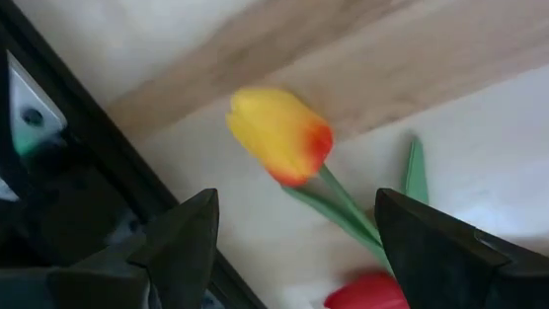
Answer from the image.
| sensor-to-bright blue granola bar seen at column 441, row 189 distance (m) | not in this picture |
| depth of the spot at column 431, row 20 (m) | 0.122 |
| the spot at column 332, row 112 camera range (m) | 0.148 |
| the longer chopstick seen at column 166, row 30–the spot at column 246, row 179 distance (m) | not in view |
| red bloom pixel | column 368, row 299 |
